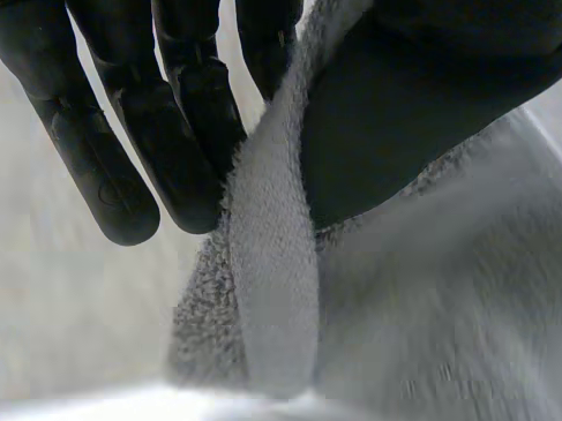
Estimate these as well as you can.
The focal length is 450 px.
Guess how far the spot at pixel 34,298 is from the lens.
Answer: 54 cm.
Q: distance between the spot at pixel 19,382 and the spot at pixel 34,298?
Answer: 11 cm.
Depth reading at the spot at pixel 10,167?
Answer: 53 cm.
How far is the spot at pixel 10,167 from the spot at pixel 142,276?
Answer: 21 cm.
